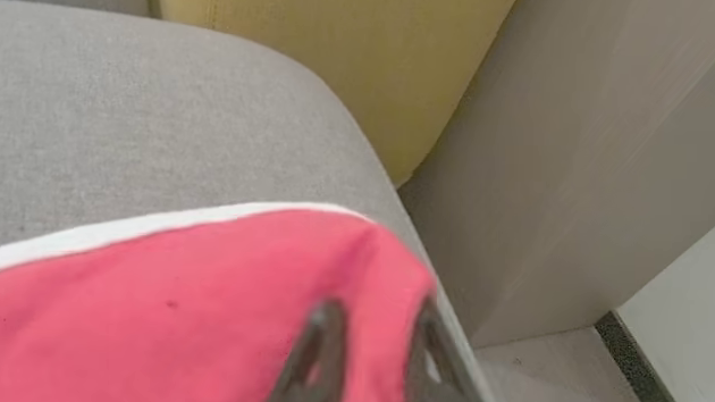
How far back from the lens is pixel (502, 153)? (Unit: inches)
22.7in
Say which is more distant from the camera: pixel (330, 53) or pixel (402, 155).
pixel (402, 155)
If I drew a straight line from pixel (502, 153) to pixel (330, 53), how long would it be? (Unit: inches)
7.9in
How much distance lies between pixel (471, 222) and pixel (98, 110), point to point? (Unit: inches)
16.9in
